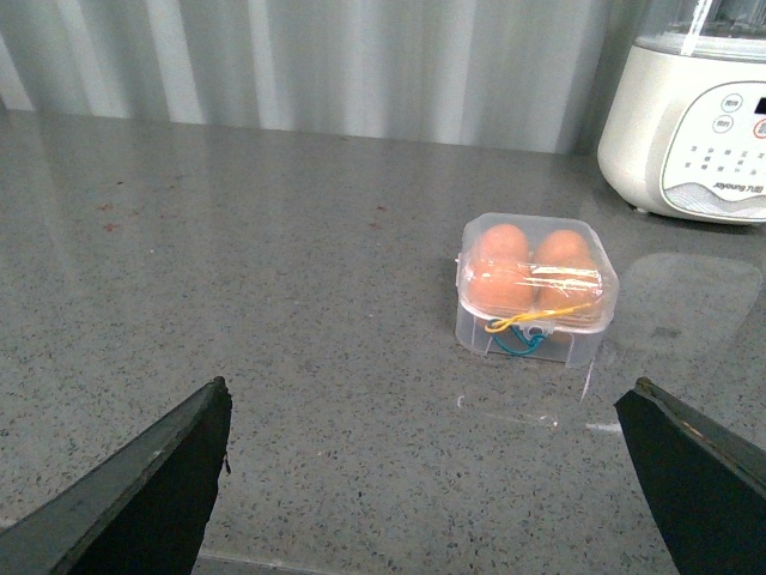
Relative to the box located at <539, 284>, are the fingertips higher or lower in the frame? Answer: Lower
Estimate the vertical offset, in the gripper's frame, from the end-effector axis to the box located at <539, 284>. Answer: 7.2 centimeters down
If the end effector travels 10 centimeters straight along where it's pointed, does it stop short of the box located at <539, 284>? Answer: Yes
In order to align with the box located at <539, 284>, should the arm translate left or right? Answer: Right
